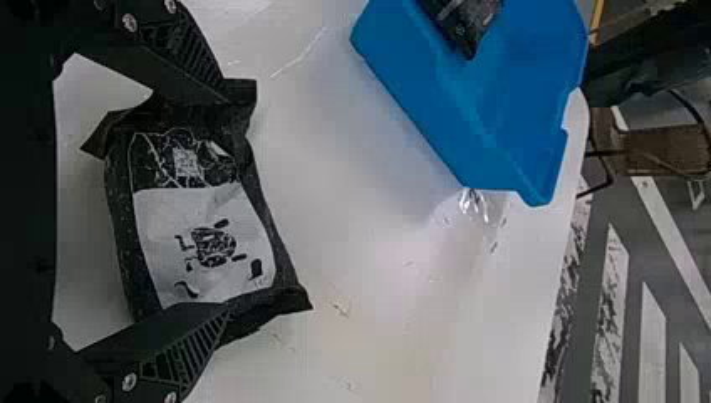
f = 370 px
delta depth the spot at pixel (586, 68) vs the spot at pixel (76, 247)?
A: 0.975 m
B: 2.032 m

A

How far does the spot at pixel (89, 234) sit from the spot at pixel (76, 247)?

0.008 m

Given the spot at pixel (89, 234) and the spot at pixel (576, 272), return the one closer to the camera.
A: the spot at pixel (576, 272)
B: the spot at pixel (89, 234)

B

Quick sanity check: the spot at pixel (431, 84) more than 0.14 m out from the camera?
A: No
B: Yes

B

How far is the spot at pixel (430, 24) from where the picture was taken?
A: 0.374 m
B: 0.548 m

A

Let me know the depth of the spot at pixel (435, 340).
A: 1.017 m
B: 0.302 m
C: 0.554 m

B

What's the straight distance from the spot at pixel (435, 340) over to the spot at pixel (576, 272)?
A: 0.852 m
B: 2.347 m
C: 0.514 m
D: 1.414 m

B

What distance is there between the spot at pixel (431, 84) and the spot at pixel (430, 24)?
A: 0.062 m
B: 0.134 m

B

